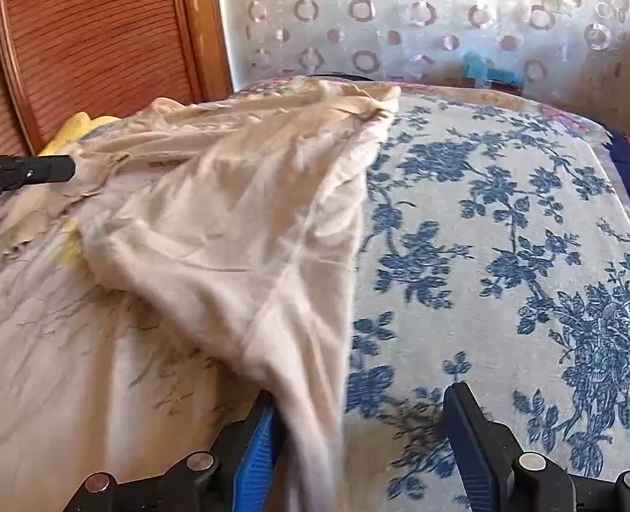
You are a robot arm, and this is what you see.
### Is the blue floral sheet at (517, 262) less than 10 inches out from the lens? (Y/N)
Y

### Which of these two is further from the camera: point (378, 68), point (259, 359)?
I'd go with point (378, 68).

